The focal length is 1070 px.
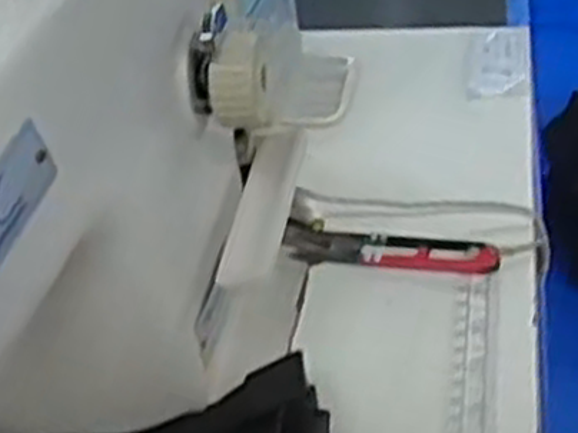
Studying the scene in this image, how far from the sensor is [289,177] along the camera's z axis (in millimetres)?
543

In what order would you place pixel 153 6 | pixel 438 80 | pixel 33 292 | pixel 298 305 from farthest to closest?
pixel 438 80 > pixel 298 305 > pixel 153 6 > pixel 33 292

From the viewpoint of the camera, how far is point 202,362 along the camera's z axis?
1.549ft

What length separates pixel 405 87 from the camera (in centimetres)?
65.9

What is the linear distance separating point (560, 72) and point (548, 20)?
4.8cm

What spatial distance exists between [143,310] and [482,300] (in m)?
0.167

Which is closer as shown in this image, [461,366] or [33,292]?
[33,292]

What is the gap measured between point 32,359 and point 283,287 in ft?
0.509

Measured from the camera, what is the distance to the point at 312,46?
71.1cm

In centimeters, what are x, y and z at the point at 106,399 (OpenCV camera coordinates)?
(-7.3, 7.4, 44.6)

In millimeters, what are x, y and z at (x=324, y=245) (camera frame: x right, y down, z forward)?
(18, 15, 556)

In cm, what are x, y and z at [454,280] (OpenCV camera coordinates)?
(8.1, 3.2, 52.3)

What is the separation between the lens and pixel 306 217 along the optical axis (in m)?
0.570

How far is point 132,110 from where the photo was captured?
16.79 inches

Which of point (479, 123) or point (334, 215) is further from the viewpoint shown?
point (479, 123)

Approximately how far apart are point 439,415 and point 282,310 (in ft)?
0.345

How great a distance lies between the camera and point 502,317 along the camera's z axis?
508mm

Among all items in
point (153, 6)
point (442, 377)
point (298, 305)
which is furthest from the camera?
point (298, 305)

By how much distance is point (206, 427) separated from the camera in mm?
447

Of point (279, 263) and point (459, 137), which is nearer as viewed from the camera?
point (279, 263)

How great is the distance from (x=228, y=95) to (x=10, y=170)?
5.37 inches

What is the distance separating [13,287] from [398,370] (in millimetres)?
186

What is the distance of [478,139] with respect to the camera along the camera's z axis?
66.8cm
